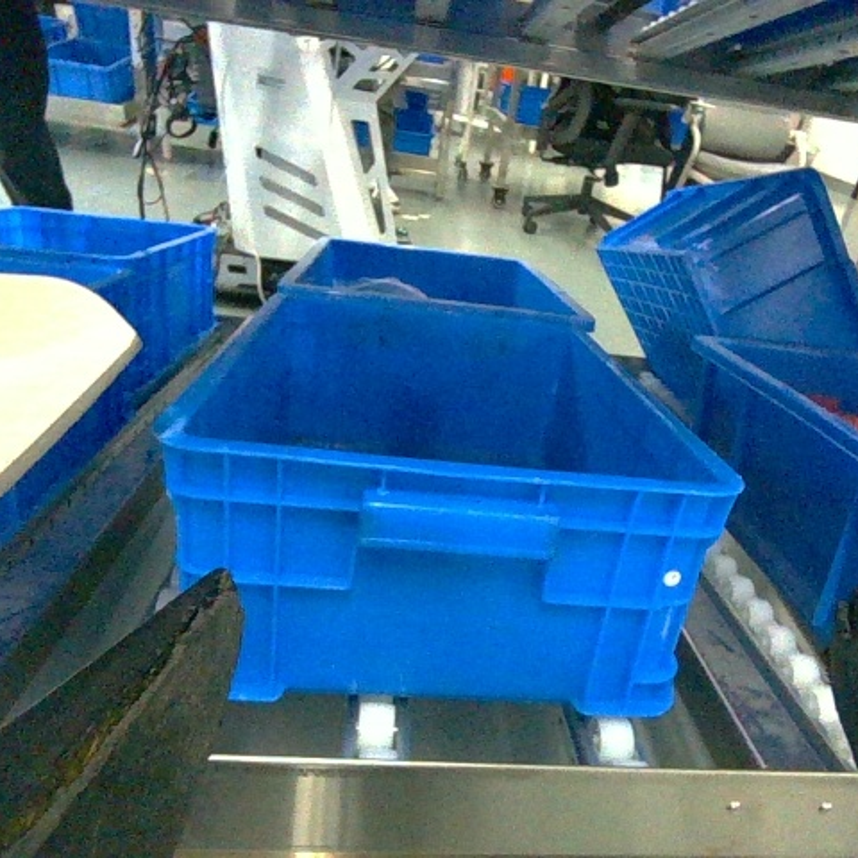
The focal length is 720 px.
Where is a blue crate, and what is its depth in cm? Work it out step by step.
Position in the image: (449, 508)
Edge pixels: (169, 490), (726, 513)
Apparent size = sqrt((726 - 169)^2 + (513 - 490)^2) = 557 px
Physical size ≈ 30.0 cm
Depth = focal length * physical size / apparent size = 720 * 30.0 / 557 = 38.8 cm
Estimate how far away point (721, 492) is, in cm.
39.2
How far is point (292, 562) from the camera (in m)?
0.383
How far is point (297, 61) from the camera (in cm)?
159.8
